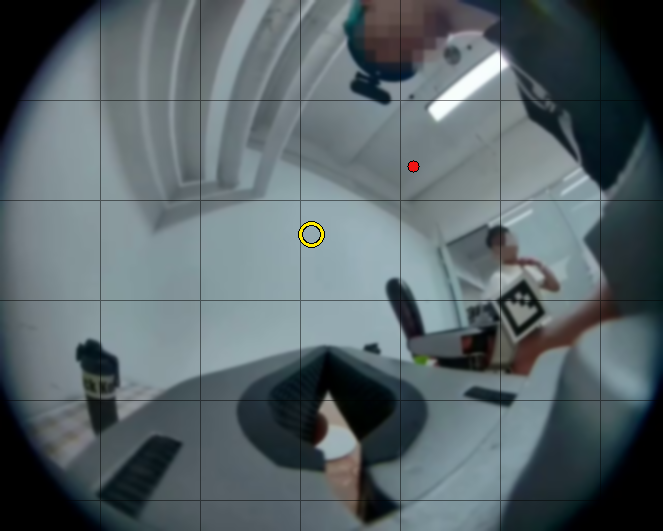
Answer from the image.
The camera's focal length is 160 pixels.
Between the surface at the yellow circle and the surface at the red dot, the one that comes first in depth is the surface at the yellow circle.
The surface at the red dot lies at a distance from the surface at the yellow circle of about 8.1 ft.
